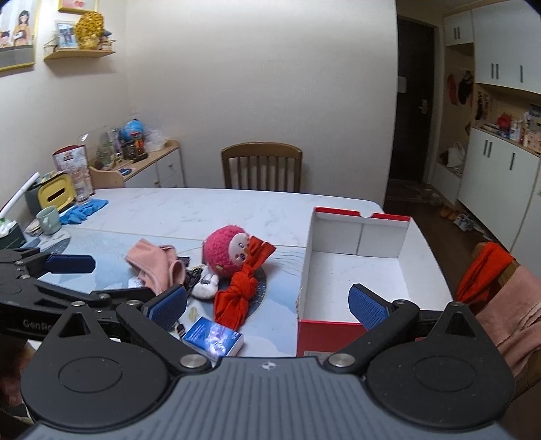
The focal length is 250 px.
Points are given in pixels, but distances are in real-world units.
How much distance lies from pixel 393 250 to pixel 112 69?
158.2 cm

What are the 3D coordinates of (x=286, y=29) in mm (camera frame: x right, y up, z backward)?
(90, 998, -1014)

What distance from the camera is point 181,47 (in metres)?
1.07

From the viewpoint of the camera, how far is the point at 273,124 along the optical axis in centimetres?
129.4

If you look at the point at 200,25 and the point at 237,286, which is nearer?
the point at 237,286

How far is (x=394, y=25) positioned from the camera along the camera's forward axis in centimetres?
92.9

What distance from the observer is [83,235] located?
533 millimetres

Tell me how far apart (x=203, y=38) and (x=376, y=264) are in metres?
1.35

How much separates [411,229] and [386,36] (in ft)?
4.10

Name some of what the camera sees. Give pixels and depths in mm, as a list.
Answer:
- red box (358,270): 416 mm

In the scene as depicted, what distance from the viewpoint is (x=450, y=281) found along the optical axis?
1.29 meters

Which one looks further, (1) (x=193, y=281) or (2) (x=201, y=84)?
(2) (x=201, y=84)

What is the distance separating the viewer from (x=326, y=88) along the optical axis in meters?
1.18

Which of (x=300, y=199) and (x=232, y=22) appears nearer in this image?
(x=300, y=199)

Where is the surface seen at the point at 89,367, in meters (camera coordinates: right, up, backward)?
(-0.044, -0.036, -0.041)

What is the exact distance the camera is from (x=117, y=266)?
43.2cm

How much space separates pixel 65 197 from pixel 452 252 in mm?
2332

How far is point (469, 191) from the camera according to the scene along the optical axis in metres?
1.68
